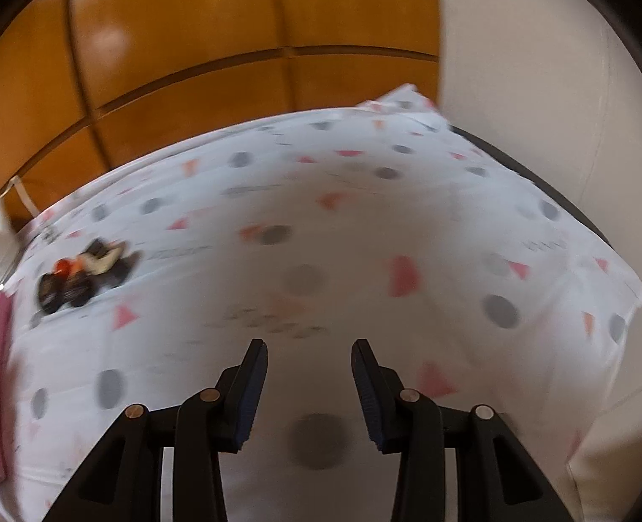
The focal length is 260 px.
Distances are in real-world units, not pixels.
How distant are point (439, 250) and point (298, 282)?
0.117m

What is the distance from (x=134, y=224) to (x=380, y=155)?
0.340 m

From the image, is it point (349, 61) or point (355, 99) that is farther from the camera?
point (355, 99)

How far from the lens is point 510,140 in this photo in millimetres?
391

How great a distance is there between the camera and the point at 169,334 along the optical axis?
15.4 cm

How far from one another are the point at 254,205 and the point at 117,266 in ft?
0.502

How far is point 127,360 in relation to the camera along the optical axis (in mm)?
137

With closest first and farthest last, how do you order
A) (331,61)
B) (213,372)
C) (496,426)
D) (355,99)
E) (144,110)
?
(496,426) → (213,372) → (144,110) → (331,61) → (355,99)

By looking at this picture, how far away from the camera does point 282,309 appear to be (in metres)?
0.167

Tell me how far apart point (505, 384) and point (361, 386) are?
0.100 meters

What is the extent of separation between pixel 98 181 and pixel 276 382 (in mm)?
499

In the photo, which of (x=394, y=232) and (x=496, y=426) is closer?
(x=496, y=426)

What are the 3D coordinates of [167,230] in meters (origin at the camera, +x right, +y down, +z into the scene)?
(-0.166, -0.036, 0.246)

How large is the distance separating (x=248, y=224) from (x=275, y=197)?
0.160ft

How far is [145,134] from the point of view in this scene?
0.354 m

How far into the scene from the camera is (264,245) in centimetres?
21.6

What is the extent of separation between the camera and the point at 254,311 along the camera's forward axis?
0.167 metres

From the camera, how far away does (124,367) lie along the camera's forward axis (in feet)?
0.434

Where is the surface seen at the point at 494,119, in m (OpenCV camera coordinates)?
(0.378, -0.313, 0.410)

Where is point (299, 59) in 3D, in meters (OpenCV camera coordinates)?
(-0.035, -0.376, 0.376)

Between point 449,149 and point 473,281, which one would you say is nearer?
point 473,281

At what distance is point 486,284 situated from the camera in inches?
6.70

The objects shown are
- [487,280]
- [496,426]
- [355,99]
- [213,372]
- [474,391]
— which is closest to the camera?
[496,426]
